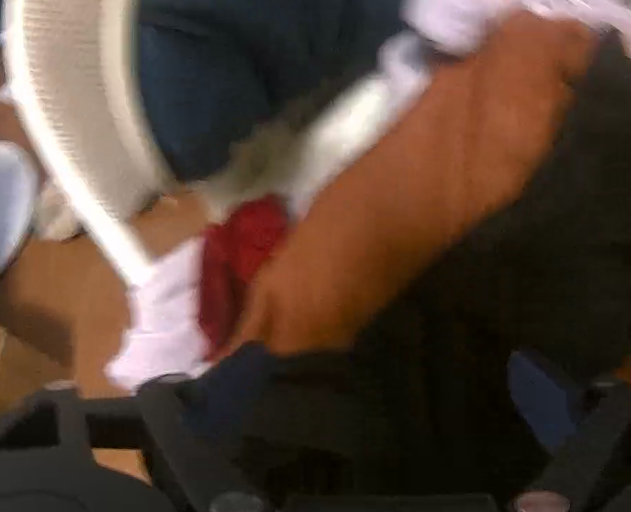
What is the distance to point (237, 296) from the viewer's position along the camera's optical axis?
33.0 cm

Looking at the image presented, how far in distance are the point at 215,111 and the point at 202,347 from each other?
161 mm

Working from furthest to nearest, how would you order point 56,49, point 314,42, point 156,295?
point 156,295 → point 314,42 → point 56,49

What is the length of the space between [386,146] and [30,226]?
3.078ft

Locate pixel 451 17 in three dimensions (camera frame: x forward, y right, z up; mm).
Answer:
(241, 67, 122)

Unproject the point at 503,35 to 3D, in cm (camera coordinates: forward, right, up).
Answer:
(24.8, 9.8, 11.8)

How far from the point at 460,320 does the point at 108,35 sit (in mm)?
207

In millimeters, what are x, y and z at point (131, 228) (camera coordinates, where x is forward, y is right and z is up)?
(289, -107, 15)

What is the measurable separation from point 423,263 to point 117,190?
0.563ft

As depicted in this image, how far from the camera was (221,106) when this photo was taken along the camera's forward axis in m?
0.205

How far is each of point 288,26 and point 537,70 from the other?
0.127 meters

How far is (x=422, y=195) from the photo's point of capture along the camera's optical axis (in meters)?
0.280

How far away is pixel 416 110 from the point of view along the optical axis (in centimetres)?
29.4

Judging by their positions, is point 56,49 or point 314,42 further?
point 314,42

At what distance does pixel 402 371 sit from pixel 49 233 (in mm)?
875

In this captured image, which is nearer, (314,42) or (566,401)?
(566,401)

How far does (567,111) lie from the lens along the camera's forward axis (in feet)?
0.765

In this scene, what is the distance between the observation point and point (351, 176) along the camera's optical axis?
0.301 meters

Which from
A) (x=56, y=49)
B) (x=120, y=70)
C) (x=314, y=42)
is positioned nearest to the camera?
(x=120, y=70)

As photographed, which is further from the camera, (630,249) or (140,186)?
(140,186)

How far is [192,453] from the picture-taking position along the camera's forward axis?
0.248ft

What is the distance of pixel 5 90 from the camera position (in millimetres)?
1191

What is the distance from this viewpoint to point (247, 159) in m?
0.345
